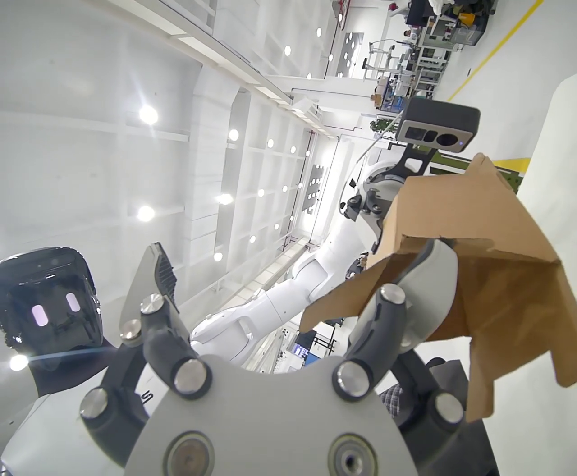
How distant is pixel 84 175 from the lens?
115.53 inches

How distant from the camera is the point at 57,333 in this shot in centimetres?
33.5

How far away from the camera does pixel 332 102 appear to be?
174.51 inches

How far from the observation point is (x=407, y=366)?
0.074 metres

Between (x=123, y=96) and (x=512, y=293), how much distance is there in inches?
168.69

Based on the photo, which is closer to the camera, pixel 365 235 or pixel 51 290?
pixel 365 235

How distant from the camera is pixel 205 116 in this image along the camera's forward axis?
153.11 inches

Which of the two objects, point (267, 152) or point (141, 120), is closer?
point (141, 120)

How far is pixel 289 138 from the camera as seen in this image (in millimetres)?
5903

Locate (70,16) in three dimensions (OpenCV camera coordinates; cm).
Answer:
(-258.8, -254.0, 222.1)

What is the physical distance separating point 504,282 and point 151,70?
448.9 cm

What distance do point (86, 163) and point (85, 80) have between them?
3.573ft

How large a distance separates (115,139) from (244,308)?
12.681 feet

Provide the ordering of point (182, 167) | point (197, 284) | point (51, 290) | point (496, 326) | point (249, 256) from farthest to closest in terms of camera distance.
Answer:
point (249, 256), point (197, 284), point (182, 167), point (51, 290), point (496, 326)

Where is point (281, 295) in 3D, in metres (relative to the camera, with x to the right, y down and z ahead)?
(-0.005, 0.169, 0.515)

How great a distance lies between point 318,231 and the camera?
6.656 meters

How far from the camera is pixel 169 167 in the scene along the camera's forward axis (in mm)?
3870

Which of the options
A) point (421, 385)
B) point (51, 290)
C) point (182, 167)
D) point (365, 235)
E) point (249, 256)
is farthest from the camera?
point (249, 256)

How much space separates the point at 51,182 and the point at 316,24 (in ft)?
20.362

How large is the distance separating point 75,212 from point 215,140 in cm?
255.8

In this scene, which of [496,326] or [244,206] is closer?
[496,326]

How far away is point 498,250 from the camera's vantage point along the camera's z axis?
0.102m

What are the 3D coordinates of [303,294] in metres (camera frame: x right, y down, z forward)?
(0.046, 0.162, 0.507)
